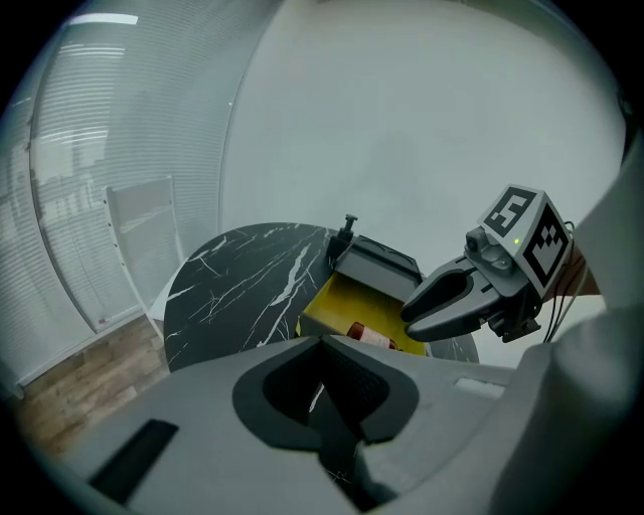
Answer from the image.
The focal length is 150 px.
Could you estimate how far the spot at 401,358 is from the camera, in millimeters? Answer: Around 63 millimeters.
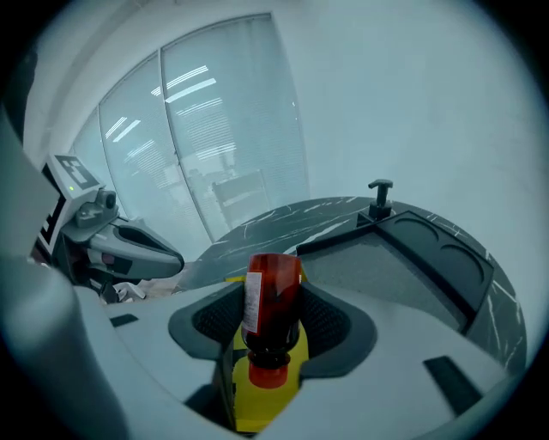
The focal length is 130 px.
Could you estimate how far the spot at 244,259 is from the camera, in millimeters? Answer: Around 300 millimeters.
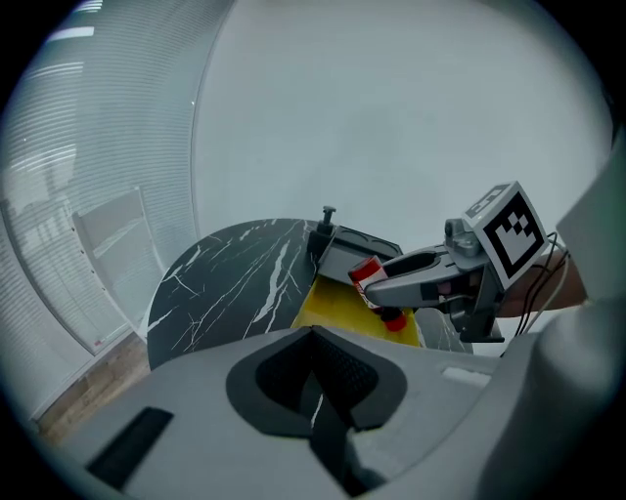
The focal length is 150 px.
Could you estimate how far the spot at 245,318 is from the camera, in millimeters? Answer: Around 217 millimeters.
